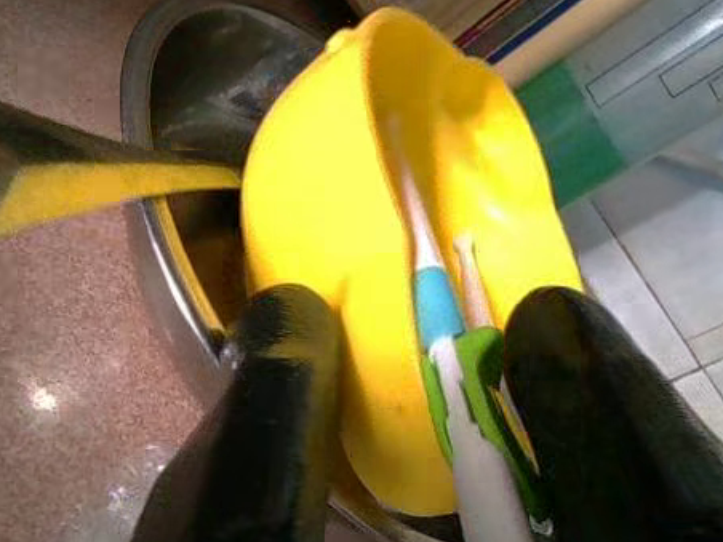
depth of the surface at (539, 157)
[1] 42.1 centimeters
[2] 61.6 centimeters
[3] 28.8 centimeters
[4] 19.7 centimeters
[4] 19.7 centimeters
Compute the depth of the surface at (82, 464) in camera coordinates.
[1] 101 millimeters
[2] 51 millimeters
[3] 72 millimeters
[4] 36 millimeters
[1] 101 millimeters
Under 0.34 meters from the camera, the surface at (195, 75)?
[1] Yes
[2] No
[1] Yes
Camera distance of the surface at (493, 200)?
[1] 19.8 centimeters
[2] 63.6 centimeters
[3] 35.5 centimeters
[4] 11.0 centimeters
[1] 19.8 centimeters
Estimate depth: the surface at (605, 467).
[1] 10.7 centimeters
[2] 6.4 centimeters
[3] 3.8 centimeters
[2] 6.4 centimeters
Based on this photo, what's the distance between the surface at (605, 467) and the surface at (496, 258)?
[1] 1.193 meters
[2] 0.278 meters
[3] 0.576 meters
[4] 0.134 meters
[4] 0.134 meters
